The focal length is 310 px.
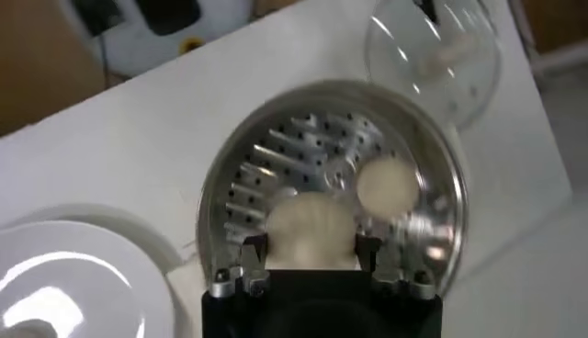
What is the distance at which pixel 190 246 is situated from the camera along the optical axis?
484 millimetres

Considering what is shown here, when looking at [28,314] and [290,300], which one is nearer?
[290,300]

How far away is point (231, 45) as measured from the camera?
48.9cm

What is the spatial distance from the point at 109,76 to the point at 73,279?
2.444 feet

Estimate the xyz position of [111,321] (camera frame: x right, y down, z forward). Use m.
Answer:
(-0.283, 0.227, 0.459)

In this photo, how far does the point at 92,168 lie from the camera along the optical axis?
17.59 inches

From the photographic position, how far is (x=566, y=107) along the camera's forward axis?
3.605 ft

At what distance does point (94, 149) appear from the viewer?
17.57 inches

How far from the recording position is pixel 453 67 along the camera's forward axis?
58.2cm

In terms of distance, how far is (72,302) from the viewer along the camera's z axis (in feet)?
1.46

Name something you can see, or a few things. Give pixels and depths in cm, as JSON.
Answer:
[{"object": "steamer", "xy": [443, 187], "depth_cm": 36.4}]

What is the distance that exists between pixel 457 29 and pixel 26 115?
4.366 feet

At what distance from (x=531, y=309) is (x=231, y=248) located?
0.58 m

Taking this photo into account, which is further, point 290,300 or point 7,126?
point 7,126

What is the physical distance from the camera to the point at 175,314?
0.48 meters

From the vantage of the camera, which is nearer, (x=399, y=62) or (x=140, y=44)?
(x=399, y=62)

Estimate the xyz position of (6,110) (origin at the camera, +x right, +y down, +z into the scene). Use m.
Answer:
(-0.991, -0.211, 1.033)

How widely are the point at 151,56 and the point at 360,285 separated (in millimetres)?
1005
